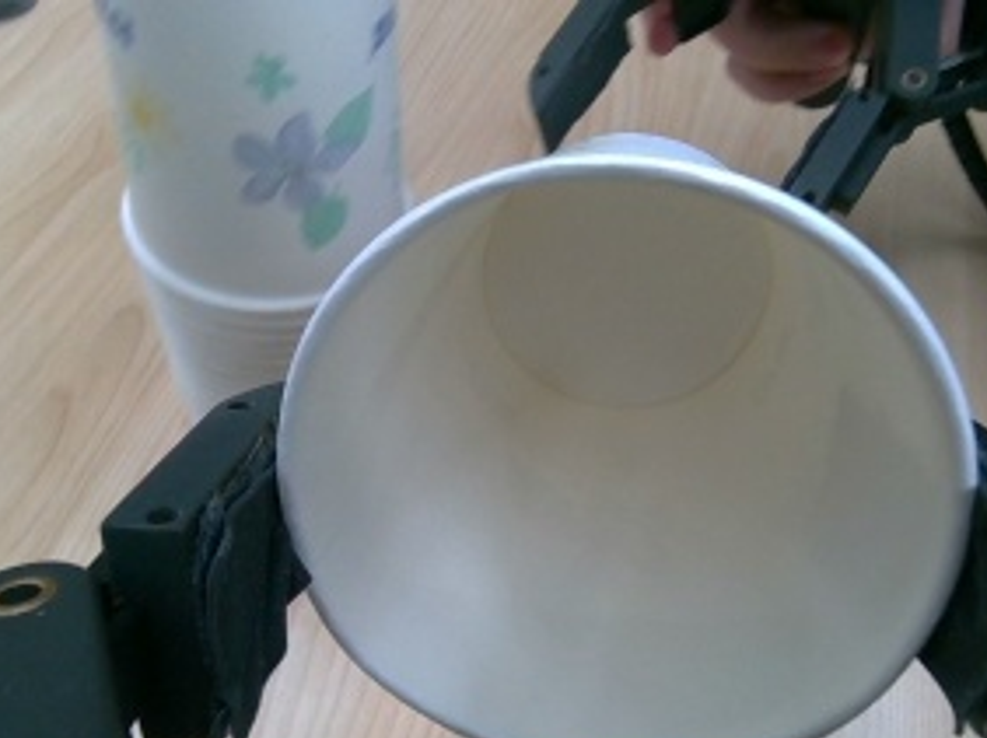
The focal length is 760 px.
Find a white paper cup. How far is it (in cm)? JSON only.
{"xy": [628, 456], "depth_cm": 14.1}
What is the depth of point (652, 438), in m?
0.144
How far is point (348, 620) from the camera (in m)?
0.088
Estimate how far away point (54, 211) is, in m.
0.301
